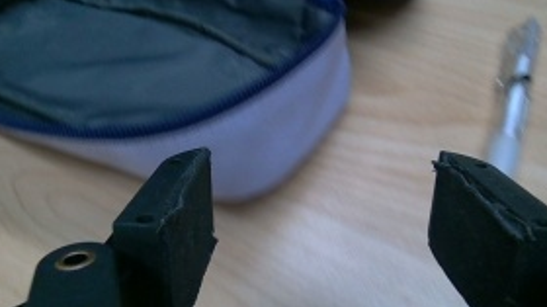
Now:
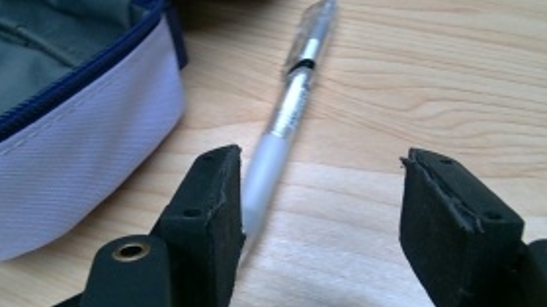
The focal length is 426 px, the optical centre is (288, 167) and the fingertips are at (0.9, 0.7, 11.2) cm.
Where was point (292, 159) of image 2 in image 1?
[521, 160]
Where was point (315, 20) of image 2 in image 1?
[524, 40]
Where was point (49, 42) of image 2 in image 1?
[231, 35]
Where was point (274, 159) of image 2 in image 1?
[512, 158]
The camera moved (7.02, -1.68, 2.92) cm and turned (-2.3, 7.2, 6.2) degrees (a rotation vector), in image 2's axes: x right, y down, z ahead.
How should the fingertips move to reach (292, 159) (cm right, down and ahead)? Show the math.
Same point in image 1: (521, 160)
Lens distortion: small
Corrected for the turn = (521, 160) rotated by (2.3, -7.2, -6.2) degrees = (453, 123)
Shift in x = 453 - 292 = 161 px
Pixels from centre = 453 - 288 = 165 px
Depth = (focal length * move right - pixels from centre * move ahead) / shift = (426 * 7.02 - 165 * 2.92) / 161 = (2990.52 - 481.8) / 161 = 2508.72 / 161 = 15.6 cm
Right of the camera = (x - centre x) * depth / focal length = (292 - 288) * 15.6 / 426 = 0.1 cm
Down from the camera = (y - centre y) * depth / focal length = (159 - 167) * 15.6 / 426 = -0.3 cm
From the fingertips = (right, down, depth) - fingertips = (0.1, -0.3, 15.6) - (0.9, 0.7, 11.2) = (-0.8, -1.0, 4.4) cm
Between the fingers? no
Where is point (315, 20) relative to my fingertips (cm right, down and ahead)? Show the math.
Same point in image 1: (524, 40)
Lens distortion: small
Corrected for the turn = (524, 40) rotated by (2.3, -7.2, -6.2) degrees = (446, 8)
Shift in x = 446 - 315 = 131 px
Pixels from centre = 446 - 288 = 158 px
Depth = (focal length * move right - pixels from centre * move ahead) / shift = (426 * 7.02 - 158 * 2.92) / 131 = (2990.52 - 461.36) / 131 = 2529.16 / 131 = 19.3 cm
Right of the camera = (x - centre x) * depth / focal length = (315 - 288) * 19.3 / 426 = 1.2 cm
Down from the camera = (y - centre y) * depth / focal length = (20 - 167) * 19.3 / 426 = -6.7 cm
From the fingertips = (right, down, depth) - fingertips = (1.2, -6.7, 19.3) - (0.9, 0.7, 11.2) = (0.3, -7.4, 8.1) cm
Between the fingers? no
